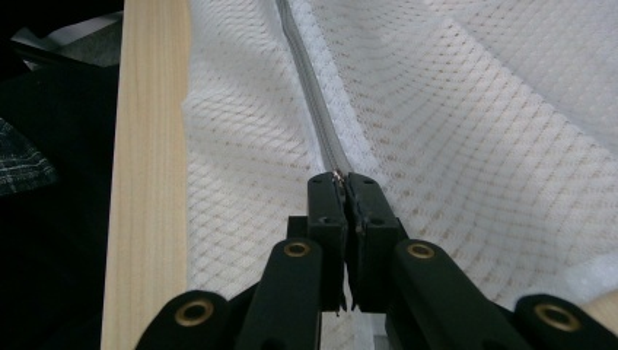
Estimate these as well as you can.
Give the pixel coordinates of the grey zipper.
(309,102)
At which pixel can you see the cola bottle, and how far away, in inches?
I can't find the cola bottle in this picture.
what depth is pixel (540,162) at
5.4 inches
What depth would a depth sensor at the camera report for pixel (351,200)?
3.4 inches
